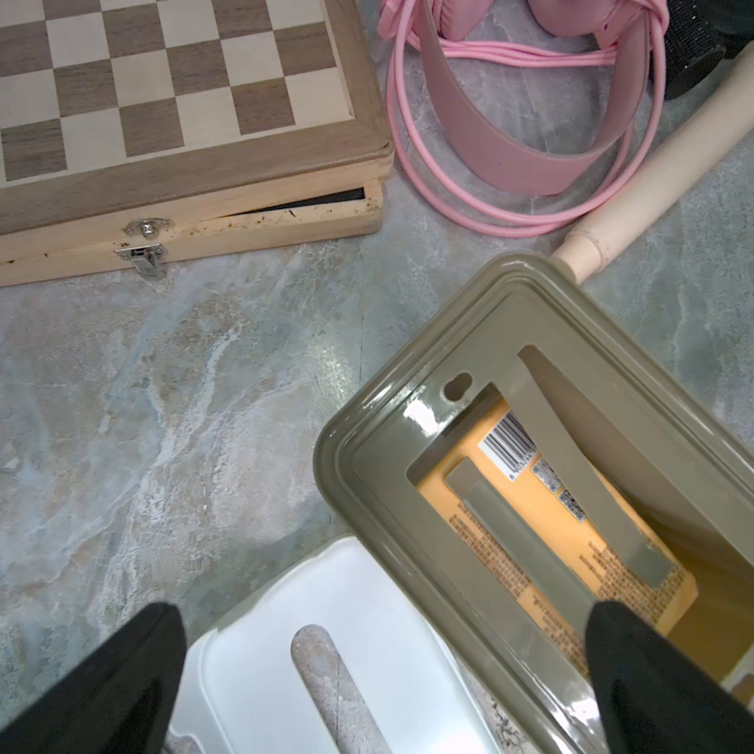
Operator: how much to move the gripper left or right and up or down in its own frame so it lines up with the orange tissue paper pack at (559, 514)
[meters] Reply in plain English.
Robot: The sideways and vertical offset from the gripper's axis to the orange tissue paper pack at (559, 514) is 0.078 m right and 0.044 m down.
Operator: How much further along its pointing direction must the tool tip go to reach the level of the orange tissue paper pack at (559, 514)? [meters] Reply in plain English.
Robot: The remaining forward travel before the fingers are even with the orange tissue paper pack at (559, 514) is 0.080 m.
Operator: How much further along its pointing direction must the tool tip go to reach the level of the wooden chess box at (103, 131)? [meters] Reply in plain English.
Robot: The remaining forward travel before the fingers are even with the wooden chess box at (103, 131) is 0.196 m.
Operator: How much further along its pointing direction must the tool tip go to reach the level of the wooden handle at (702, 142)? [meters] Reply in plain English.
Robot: The remaining forward travel before the fingers are even with the wooden handle at (702, 142) is 0.240 m.
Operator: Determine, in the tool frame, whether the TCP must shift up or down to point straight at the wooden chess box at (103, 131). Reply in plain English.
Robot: To aim directly at the wooden chess box at (103, 131), the end effector must shift, in its own frame, up.
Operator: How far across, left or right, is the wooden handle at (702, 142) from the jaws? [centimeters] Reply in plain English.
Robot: The lateral offset of the wooden handle at (702, 142) from the gripper fingertips is 20.1 cm right.
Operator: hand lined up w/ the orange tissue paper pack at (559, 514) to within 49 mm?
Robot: no
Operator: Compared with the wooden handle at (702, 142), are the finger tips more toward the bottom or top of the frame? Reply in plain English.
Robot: The finger tips are closer to the bottom edge than the wooden handle at (702, 142).
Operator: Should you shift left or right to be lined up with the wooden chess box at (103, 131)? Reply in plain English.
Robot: In this image, the wooden chess box at (103, 131) sits on the gripper's left.
